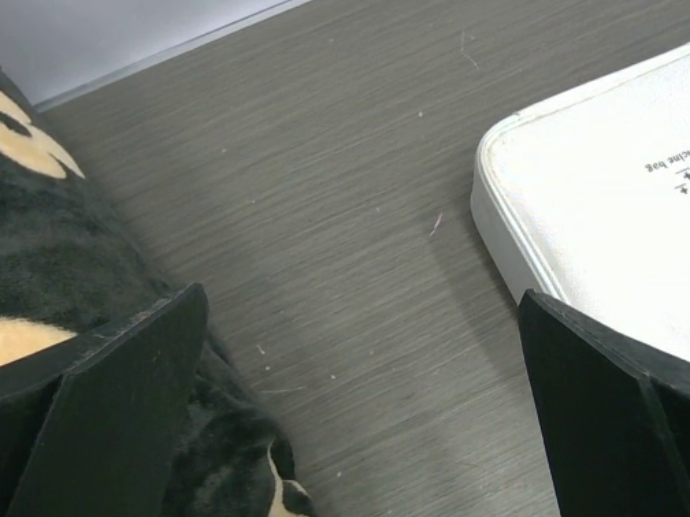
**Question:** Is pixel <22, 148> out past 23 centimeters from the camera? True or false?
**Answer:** True

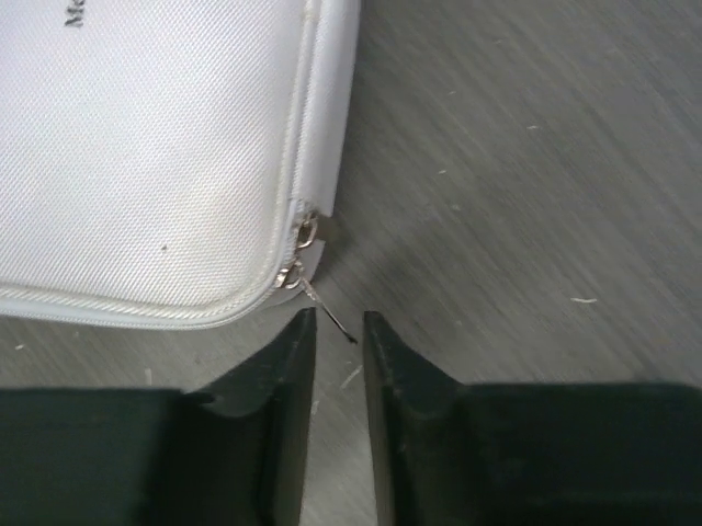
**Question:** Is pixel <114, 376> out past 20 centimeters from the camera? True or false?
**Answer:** True

